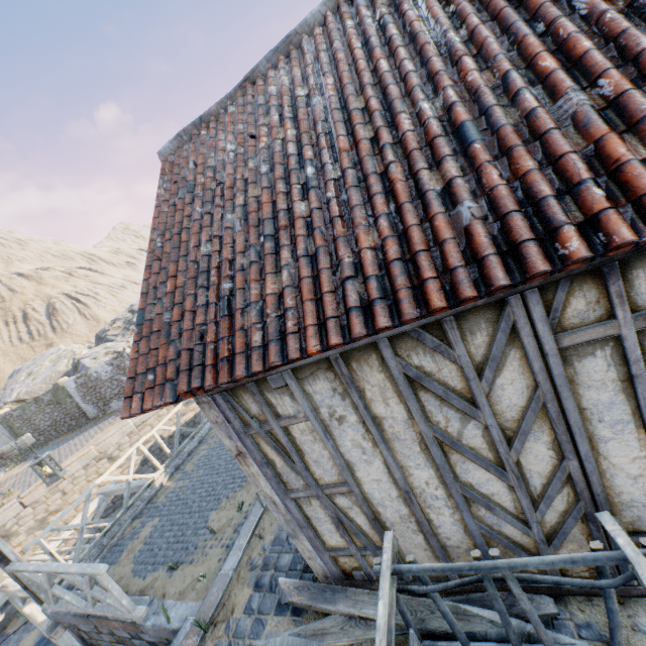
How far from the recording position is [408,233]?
2279 millimetres

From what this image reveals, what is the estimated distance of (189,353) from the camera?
322 cm

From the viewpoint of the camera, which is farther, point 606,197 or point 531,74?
point 531,74

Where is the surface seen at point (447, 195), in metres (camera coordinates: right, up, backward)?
(0.87, 0.89, -2.26)

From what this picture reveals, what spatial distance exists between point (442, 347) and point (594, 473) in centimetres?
142

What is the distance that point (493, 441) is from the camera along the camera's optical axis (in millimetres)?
2469

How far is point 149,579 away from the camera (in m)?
5.46

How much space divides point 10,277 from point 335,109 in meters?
76.9

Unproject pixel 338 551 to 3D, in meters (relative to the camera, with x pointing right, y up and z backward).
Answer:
(0.17, -2.52, -3.56)

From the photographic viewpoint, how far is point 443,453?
2648 mm

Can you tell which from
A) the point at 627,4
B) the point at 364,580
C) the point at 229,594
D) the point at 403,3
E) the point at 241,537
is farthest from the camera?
the point at 241,537

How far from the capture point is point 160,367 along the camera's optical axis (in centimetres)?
336

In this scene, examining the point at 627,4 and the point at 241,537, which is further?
the point at 241,537

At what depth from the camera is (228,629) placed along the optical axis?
403 cm

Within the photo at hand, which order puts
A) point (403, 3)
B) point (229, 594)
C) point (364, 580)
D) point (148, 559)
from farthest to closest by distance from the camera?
point (148, 559)
point (229, 594)
point (364, 580)
point (403, 3)

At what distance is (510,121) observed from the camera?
85.7 inches

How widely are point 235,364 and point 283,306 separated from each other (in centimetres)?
64

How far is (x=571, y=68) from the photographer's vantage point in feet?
6.84

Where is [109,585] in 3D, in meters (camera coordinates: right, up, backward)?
(-3.03, -3.73, -4.59)

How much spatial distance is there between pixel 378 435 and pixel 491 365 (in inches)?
42.6

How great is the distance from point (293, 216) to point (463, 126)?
1.54 meters

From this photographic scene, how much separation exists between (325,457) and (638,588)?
105 inches

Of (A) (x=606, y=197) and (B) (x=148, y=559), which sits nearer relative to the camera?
(A) (x=606, y=197)
